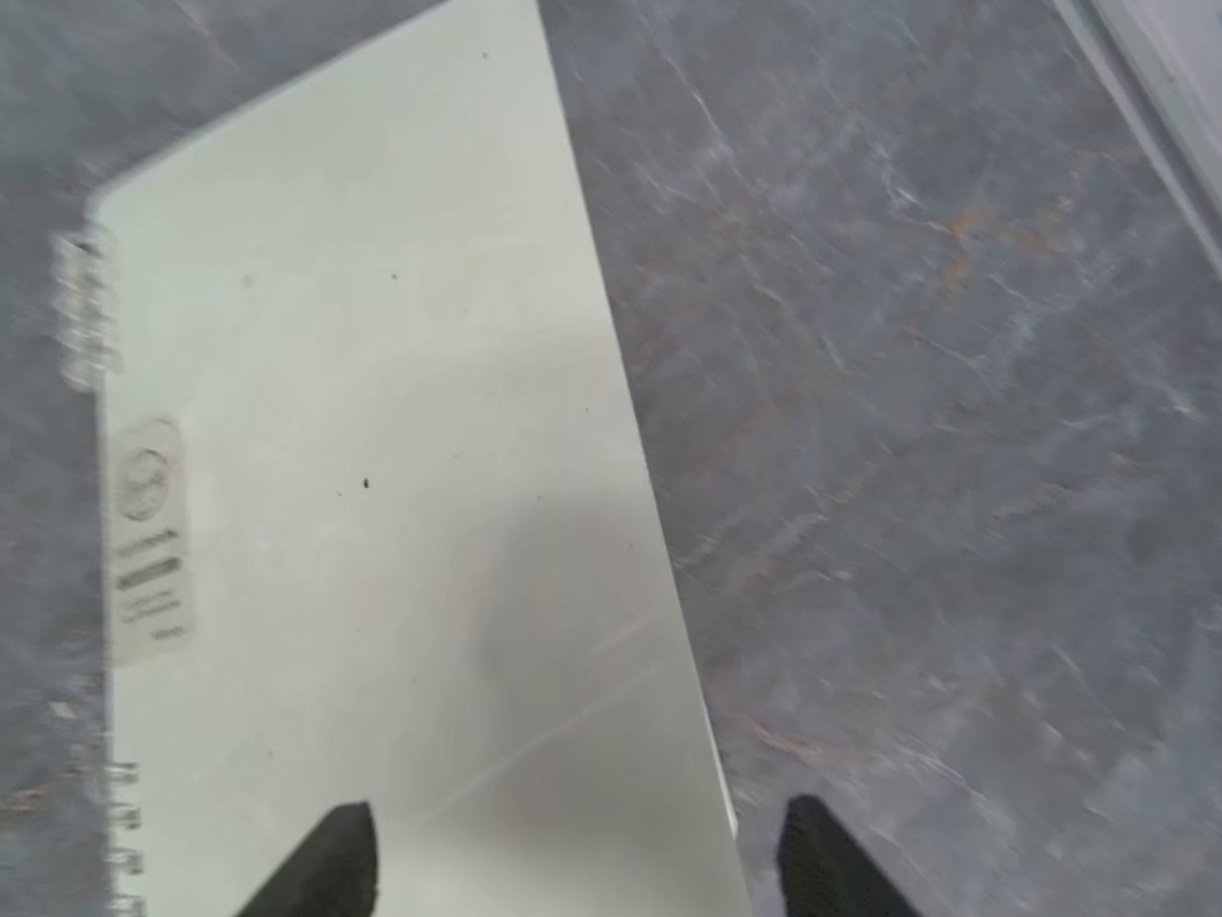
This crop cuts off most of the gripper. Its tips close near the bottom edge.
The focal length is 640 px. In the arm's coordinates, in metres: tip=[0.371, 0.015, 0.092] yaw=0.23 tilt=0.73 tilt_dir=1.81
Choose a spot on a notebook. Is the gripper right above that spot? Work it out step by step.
Notebook: at (395, 623)
Spot straight below the gripper: (580, 780)
Error right in the image: about -0.048 m
Error up in the image: about 0.038 m
Image right, in the arm's axes = (cos(yaw), sin(yaw)) = (cos(0.23), sin(0.23)) = (0.974, 0.228)
Image up, in the arm's axes = (-sin(yaw), cos(yaw)) = (-0.228, 0.974)
Move = error right * image right + error up * image up = -0.048 * (0.974, 0.228) + 0.038 * (-0.228, 0.974) = (-0.055, 0.026) m
New position = tip + move = (0.371, 0.015) + (-0.055, 0.026) = (0.316, 0.041) m
Length of the move = sqrt((-0.055)^2 + 0.026^2) = 0.061 m
Lined up (within 0.02 m)? 0.061 >= 0.02, so no
